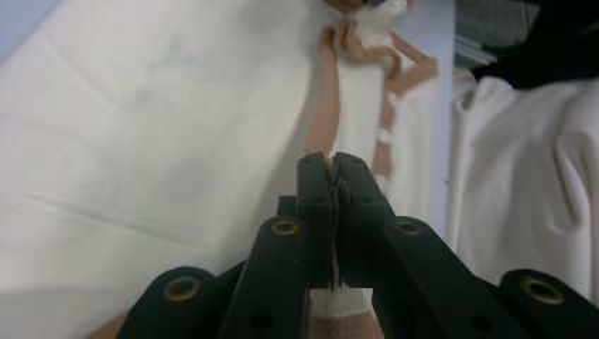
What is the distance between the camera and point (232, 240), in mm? 133 mm
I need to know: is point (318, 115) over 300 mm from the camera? No
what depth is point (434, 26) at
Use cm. 22.3 cm
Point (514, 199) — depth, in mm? 180 mm
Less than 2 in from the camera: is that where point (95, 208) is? No
